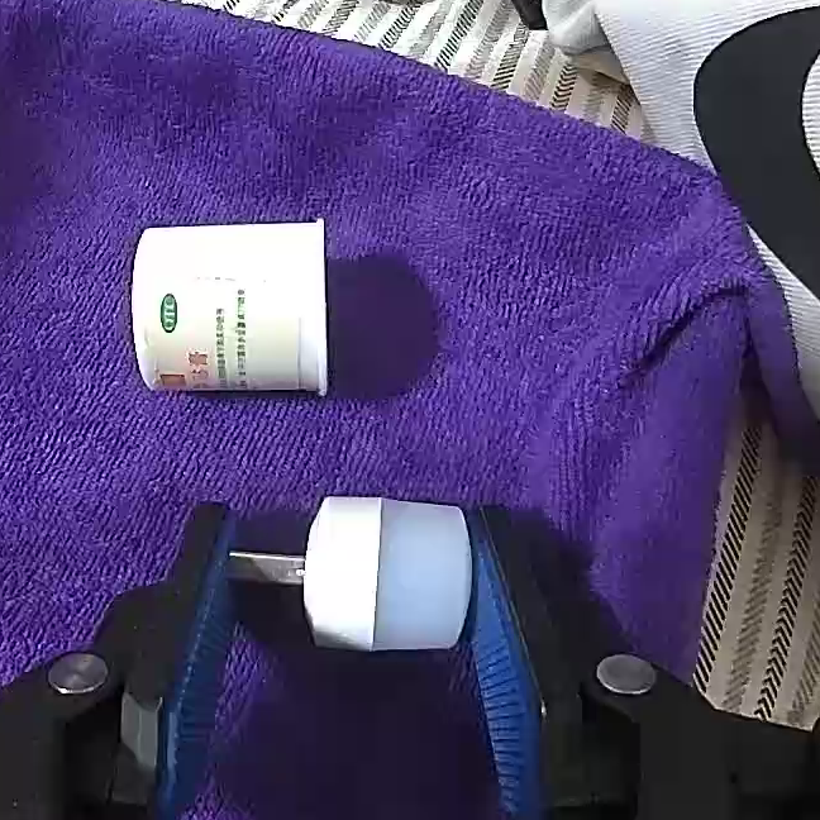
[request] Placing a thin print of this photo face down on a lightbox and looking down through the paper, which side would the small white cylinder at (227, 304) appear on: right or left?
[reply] Right
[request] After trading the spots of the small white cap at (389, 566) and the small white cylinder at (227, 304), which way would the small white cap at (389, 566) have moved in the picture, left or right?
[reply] Left
